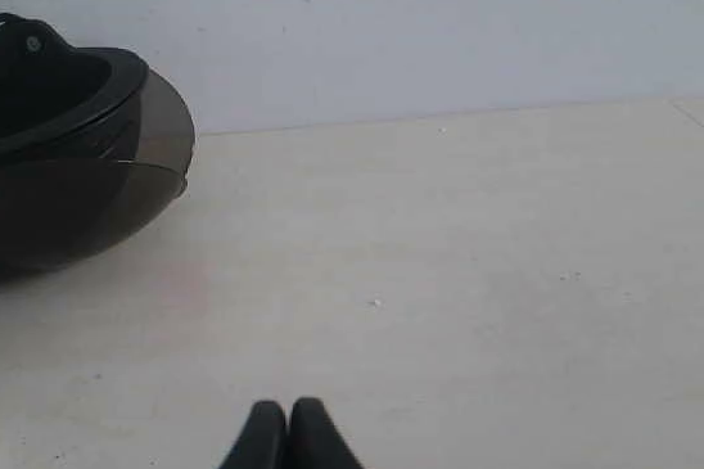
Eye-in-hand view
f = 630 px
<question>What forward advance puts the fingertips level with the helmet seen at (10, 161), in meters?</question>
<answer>0.249m.</answer>
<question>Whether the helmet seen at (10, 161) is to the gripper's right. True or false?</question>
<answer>False.</answer>
